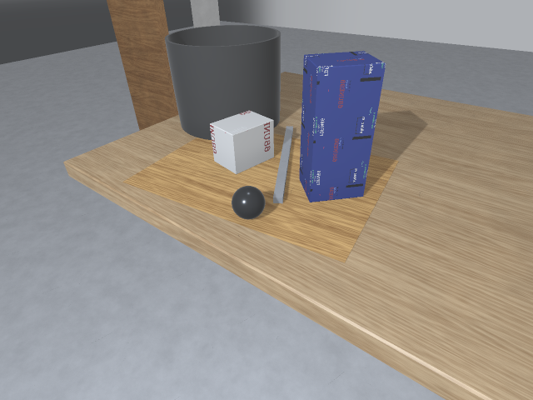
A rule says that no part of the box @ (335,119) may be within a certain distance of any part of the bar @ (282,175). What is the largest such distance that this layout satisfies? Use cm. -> ~1.8 cm
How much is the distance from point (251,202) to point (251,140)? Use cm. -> ~13.5 cm
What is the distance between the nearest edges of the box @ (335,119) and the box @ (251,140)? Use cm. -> ~7.2 cm
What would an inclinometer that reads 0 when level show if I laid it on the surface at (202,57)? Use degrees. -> ~90 deg
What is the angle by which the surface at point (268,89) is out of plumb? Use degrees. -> ~1 deg
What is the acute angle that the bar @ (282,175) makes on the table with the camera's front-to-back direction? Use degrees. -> ~8 deg
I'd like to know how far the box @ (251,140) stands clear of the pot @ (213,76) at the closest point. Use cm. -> ~3.0 cm
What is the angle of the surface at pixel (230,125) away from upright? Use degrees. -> ~90 deg
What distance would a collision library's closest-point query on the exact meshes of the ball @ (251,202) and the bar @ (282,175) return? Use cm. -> ~2.1 cm
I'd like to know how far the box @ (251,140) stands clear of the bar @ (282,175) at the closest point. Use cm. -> ~1.2 cm
